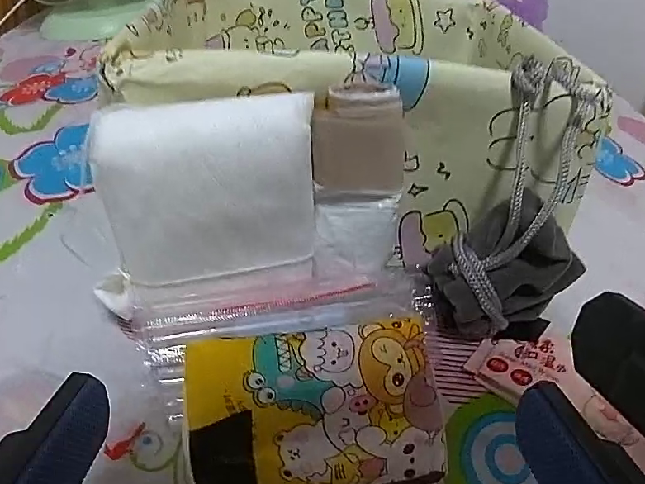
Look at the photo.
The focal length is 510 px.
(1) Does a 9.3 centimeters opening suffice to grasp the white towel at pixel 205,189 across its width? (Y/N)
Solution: Y.
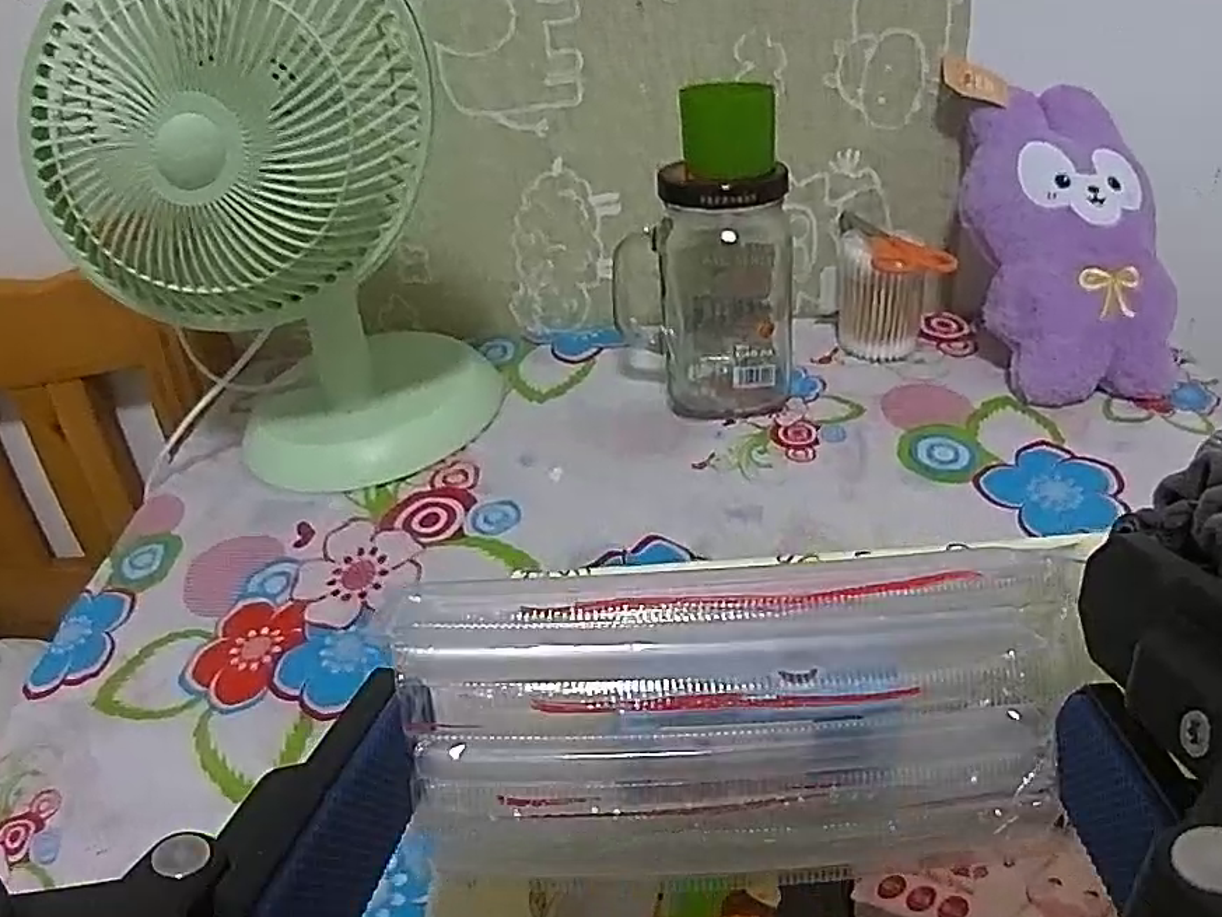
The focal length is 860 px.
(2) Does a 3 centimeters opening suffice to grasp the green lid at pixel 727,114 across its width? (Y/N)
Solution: N.
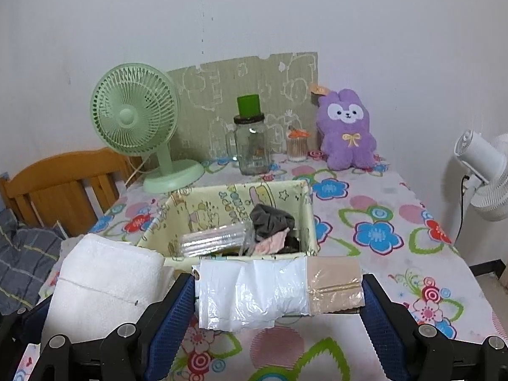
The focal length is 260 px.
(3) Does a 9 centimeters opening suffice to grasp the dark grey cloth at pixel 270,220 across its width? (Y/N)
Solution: Y.
